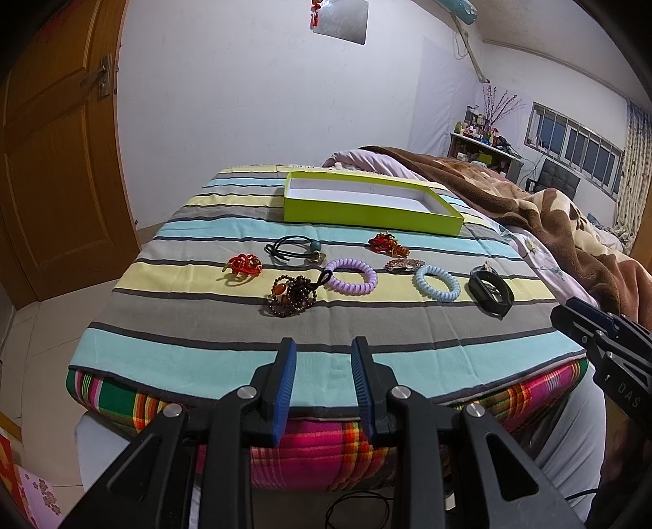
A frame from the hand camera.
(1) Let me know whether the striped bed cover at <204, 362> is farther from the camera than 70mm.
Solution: yes
